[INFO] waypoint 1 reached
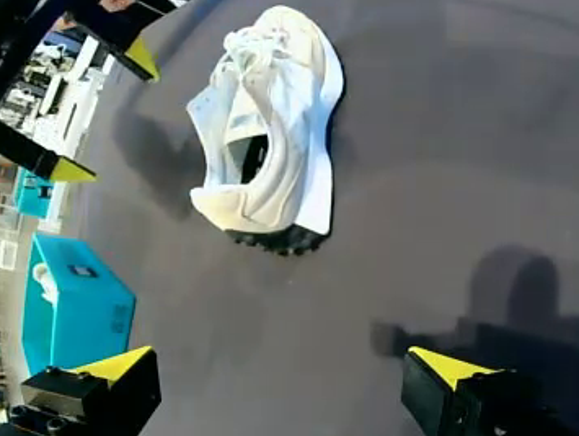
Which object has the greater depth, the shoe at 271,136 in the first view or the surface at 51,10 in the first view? the shoe at 271,136 in the first view
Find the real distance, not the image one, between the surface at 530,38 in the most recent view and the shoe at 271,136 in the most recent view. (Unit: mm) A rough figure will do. 258 millimeters
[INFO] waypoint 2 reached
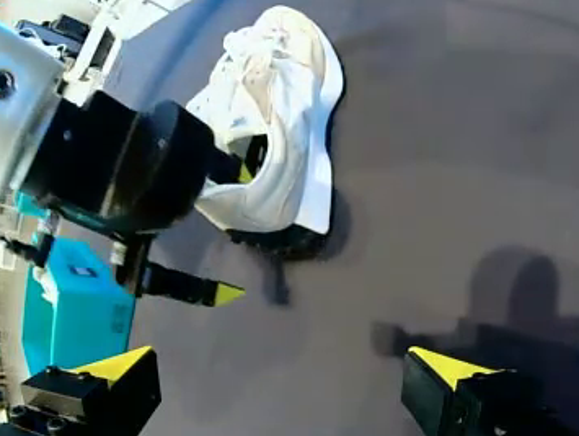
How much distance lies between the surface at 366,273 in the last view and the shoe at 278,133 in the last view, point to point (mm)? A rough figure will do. 140 millimeters
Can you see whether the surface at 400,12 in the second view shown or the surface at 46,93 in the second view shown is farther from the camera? the surface at 400,12 in the second view shown
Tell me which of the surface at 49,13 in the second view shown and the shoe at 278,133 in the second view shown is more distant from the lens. the surface at 49,13 in the second view shown
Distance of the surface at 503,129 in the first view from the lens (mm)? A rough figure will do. 234 millimeters
